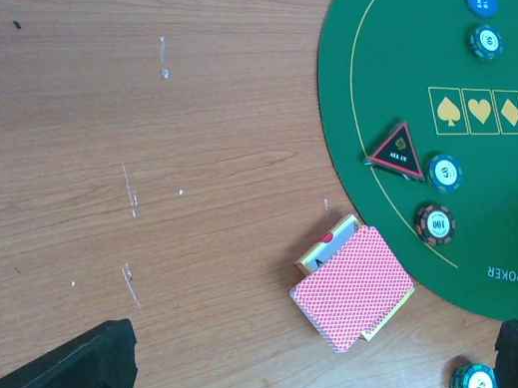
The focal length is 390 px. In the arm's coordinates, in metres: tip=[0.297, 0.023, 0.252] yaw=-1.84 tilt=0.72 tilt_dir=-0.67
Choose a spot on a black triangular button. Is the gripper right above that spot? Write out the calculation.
Black triangular button: at (394, 155)
Going straight down, the gripper lands at: (220, 307)
Error right in the image ≈ 0.159 m
Error up in the image ≈ 0.145 m
Image right, in the arm's axes = (cos(yaw), sin(yaw)) = (cos(-1.84), sin(-1.84)) = (-0.266, -0.964)
Image up, in the arm's axes = (-sin(yaw), cos(yaw)) = (0.964, -0.266)
Move = error right × image right + error up × image up = 0.159 × (-0.266, -0.964) + 0.145 × (0.964, -0.266) = (0.097, -0.192) m
Goal = tip + move = (0.297, 0.023) + (0.097, -0.192) = (0.394, -0.169) m
Distance to move = √(0.097² + (-0.192)²) = 0.215 m
Lined up (within 0.02 m)? 0.215 ≥ 0.02, so no
